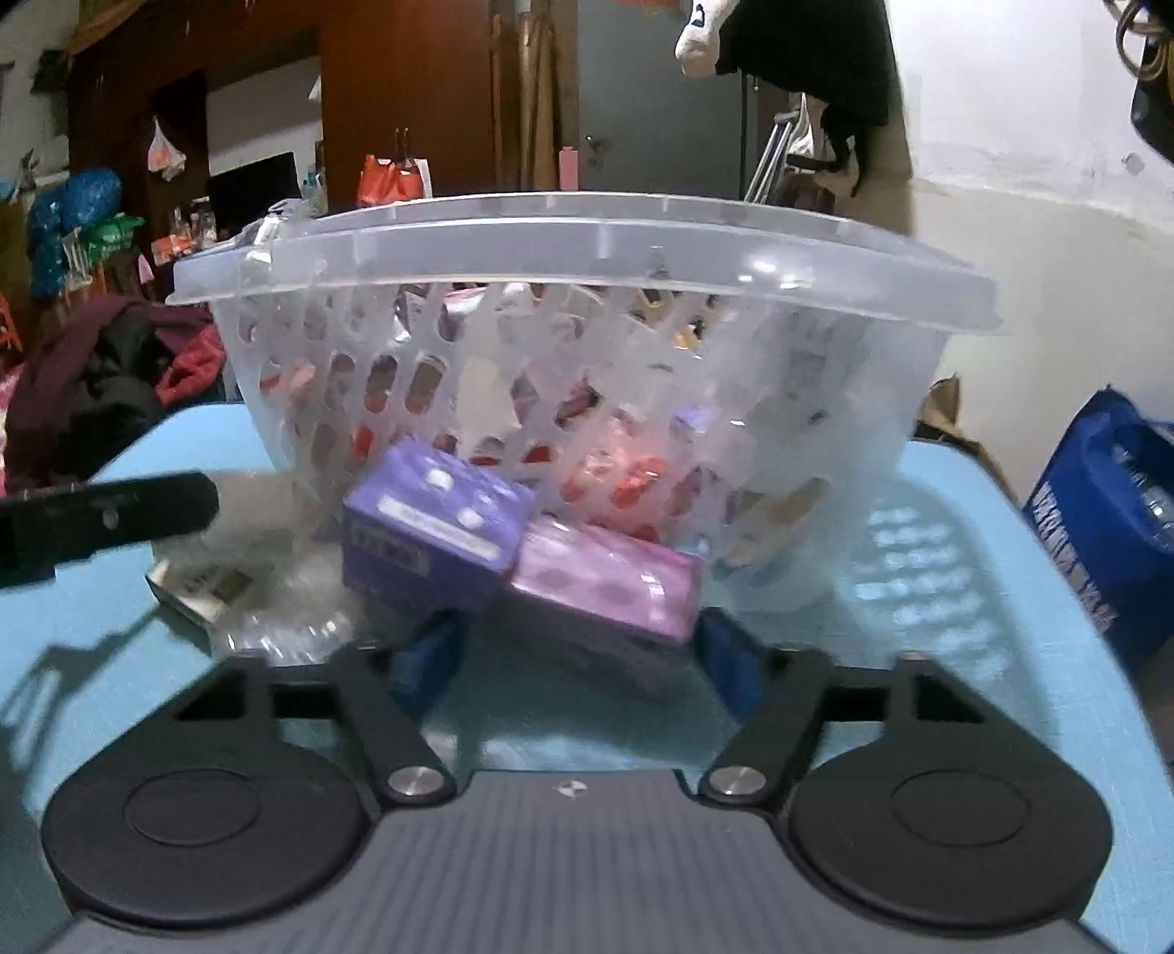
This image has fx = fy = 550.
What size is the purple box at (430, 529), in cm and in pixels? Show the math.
Physical size ≈ 4.9 cm
Edge pixels: (397, 609), (460, 460)
Size in the image = √((460 − 397)² + (609 − 460)²) = 162 px
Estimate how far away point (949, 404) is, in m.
0.80
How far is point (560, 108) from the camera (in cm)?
210.7
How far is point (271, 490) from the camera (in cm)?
17.3
